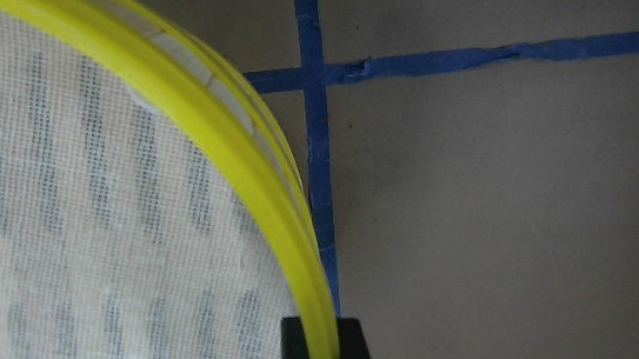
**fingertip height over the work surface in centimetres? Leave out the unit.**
10.4

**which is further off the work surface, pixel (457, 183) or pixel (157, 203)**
pixel (157, 203)

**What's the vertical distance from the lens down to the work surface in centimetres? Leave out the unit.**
24.2

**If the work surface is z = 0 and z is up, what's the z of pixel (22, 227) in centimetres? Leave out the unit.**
5.3

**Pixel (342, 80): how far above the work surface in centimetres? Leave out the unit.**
0.0

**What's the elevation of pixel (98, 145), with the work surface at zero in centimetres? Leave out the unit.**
5.8

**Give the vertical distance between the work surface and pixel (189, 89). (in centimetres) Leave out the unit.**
12.5

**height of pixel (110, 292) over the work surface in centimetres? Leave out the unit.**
5.7

